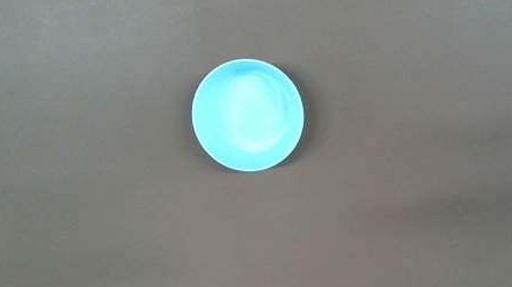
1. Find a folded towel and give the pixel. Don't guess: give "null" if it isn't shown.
null
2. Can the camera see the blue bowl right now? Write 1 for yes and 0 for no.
1
